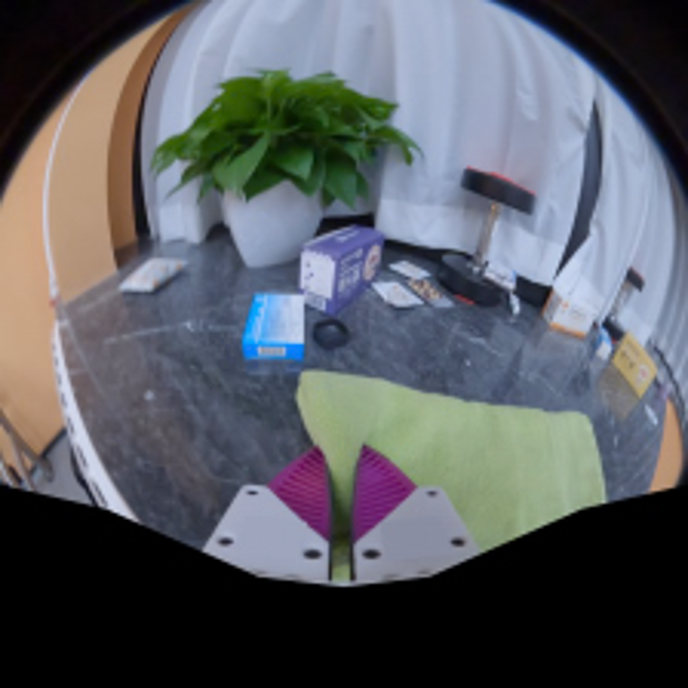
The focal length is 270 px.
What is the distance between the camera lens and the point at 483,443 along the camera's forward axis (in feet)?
0.724

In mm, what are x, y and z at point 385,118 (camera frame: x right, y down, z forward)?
(77, -423, 365)

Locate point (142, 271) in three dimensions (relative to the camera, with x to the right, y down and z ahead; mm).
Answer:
(-412, -145, 418)

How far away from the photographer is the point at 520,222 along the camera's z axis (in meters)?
0.472

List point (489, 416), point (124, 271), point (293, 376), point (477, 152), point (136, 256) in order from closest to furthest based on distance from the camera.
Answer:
point (489, 416), point (293, 376), point (477, 152), point (124, 271), point (136, 256)

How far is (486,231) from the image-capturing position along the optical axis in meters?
0.466

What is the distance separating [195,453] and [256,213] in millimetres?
380

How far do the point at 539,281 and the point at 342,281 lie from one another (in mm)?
487

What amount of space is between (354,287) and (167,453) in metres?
0.355

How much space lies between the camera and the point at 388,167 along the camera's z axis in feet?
1.525

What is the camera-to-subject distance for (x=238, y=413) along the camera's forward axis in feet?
0.816

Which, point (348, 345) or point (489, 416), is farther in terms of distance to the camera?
point (348, 345)

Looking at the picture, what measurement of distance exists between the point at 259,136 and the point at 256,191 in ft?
0.296

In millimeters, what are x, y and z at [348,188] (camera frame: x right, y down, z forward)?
(7, -247, 381)

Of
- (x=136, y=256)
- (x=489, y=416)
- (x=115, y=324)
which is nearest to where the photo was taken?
(x=489, y=416)

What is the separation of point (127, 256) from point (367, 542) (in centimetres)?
82.5

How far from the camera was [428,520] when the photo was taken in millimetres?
78

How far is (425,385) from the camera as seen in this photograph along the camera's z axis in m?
0.312

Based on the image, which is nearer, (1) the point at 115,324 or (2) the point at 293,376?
(2) the point at 293,376

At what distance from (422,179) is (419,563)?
0.609 m

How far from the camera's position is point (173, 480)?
0.582 feet

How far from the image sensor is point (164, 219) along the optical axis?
558 millimetres
